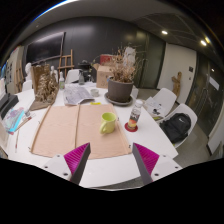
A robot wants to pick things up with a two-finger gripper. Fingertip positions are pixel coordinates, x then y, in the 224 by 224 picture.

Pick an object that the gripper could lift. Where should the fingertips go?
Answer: [[99, 122], [116, 124]]

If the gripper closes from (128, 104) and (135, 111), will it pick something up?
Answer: No

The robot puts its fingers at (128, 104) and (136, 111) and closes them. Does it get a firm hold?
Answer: No

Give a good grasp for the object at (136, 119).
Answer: [[133, 103], [141, 109]]

